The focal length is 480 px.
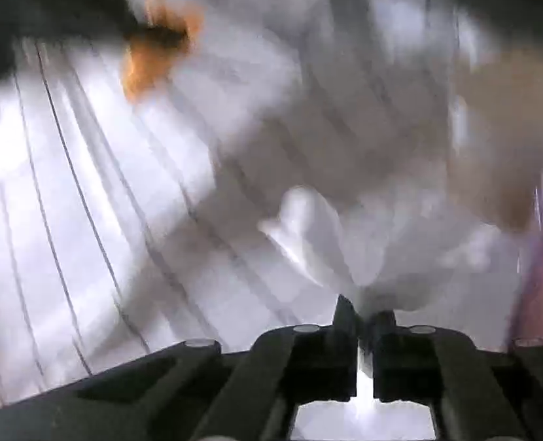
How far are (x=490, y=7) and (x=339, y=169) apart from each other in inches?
5.82

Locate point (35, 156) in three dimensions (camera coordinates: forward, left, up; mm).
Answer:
(454, 242, 59)

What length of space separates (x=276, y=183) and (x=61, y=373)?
0.626 feet

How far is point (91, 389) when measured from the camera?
7.4 centimetres

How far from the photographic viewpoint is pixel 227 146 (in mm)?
341

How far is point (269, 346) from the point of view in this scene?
0.293ft

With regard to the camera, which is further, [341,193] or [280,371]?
[341,193]

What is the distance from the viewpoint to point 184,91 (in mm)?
392

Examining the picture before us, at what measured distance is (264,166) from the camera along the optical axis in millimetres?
331

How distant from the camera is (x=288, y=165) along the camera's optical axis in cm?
33.0

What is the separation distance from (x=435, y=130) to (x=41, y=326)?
12.27 inches

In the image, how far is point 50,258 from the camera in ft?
1.173

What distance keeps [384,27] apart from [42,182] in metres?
0.344

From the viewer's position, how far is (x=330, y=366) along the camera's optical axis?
0.090m

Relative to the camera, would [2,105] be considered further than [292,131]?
Yes

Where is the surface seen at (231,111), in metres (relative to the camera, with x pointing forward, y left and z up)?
(0.351, 0.030, 0.078)

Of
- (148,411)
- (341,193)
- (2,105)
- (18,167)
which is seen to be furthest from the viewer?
(2,105)
